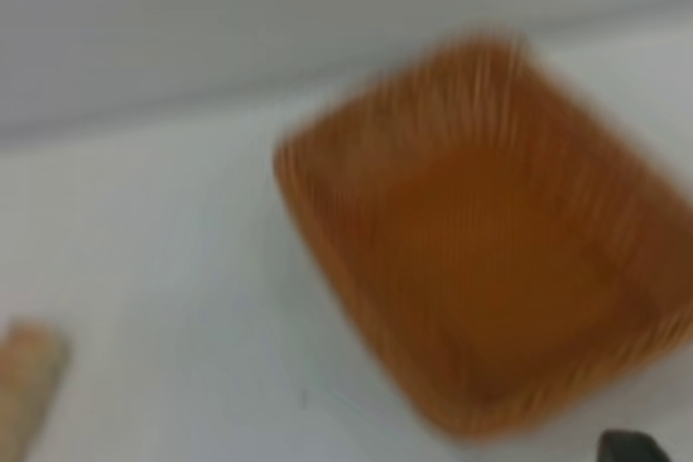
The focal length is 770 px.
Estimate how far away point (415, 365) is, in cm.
42.5
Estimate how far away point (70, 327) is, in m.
0.633
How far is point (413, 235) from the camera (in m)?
0.578
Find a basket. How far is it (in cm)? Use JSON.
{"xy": [506, 254], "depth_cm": 54.6}
